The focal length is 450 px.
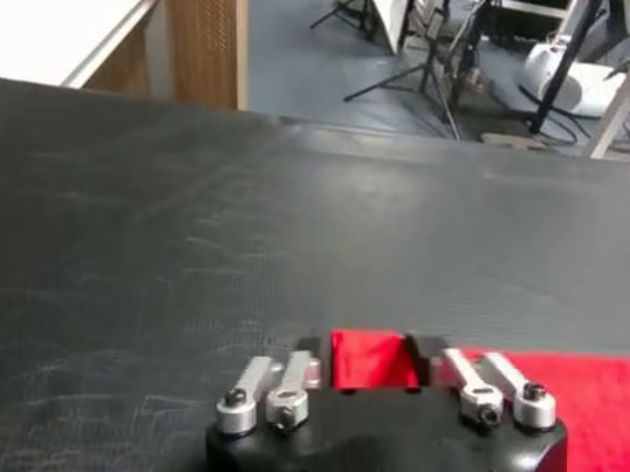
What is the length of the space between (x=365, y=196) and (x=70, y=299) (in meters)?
0.189

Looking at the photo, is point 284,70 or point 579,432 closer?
point 579,432

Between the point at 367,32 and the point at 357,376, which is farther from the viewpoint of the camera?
the point at 367,32

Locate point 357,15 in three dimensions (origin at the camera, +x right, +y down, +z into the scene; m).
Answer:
(0.308, -1.569, 3.199)

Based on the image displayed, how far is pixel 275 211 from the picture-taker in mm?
294

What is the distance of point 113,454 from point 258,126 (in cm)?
25.9

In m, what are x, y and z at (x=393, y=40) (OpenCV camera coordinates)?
(0.488, -1.210, 2.762)

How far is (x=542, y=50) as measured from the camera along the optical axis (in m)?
2.509

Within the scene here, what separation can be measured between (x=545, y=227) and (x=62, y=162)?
336 mm

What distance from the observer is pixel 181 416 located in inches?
7.48

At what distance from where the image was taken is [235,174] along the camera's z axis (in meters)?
0.318

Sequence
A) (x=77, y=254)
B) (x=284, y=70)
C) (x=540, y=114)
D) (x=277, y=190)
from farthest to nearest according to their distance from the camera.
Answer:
(x=284, y=70)
(x=540, y=114)
(x=277, y=190)
(x=77, y=254)

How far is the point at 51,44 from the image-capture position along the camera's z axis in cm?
45.8

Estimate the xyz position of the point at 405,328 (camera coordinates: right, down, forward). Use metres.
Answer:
(0.049, 0.050, 0.238)

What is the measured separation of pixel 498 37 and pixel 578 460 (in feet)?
12.486

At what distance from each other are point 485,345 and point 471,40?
6.490 feet

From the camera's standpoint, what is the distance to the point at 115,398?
192 millimetres

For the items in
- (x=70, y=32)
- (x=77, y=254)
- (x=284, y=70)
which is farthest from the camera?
(x=284, y=70)

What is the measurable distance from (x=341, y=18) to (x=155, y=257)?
10.886ft

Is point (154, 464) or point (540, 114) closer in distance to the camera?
point (154, 464)

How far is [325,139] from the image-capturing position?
0.368 m

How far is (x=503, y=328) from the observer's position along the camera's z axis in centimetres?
24.6

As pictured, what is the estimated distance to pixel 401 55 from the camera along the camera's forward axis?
2.796 metres
